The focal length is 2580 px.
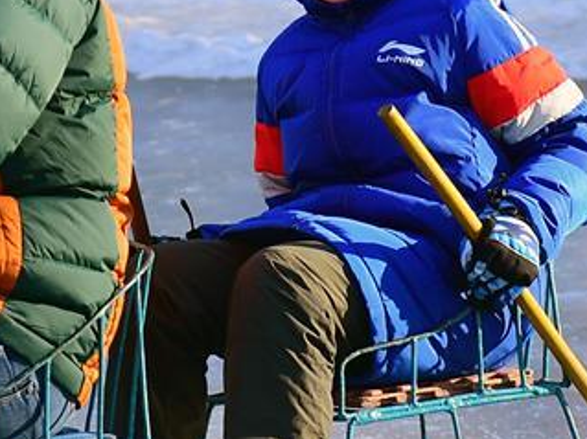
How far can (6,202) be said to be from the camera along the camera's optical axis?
10.3ft

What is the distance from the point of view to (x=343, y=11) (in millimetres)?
3814

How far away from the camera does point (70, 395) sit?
3243 mm

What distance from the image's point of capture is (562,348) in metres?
3.65

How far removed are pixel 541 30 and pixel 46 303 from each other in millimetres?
8110

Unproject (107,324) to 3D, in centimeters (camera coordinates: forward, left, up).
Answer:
(330, 24, -13)

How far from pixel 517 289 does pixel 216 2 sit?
8.74 m

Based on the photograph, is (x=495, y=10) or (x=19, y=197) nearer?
(x=19, y=197)

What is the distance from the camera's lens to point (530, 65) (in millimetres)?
3732

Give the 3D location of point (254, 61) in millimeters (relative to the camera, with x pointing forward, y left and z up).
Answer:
(9986, 150, 611)

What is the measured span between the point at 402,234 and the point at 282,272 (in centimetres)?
26

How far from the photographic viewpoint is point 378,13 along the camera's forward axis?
3.77 metres

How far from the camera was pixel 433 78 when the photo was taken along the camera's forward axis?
3.70 metres

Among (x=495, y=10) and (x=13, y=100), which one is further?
(x=495, y=10)

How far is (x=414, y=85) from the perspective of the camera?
146 inches

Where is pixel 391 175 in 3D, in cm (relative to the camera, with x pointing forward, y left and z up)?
(373, -14, 6)

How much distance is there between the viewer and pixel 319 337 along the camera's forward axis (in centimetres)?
345

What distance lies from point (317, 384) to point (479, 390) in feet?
1.11

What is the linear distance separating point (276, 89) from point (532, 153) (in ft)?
1.29

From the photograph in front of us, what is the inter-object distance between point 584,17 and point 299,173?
7.82 m
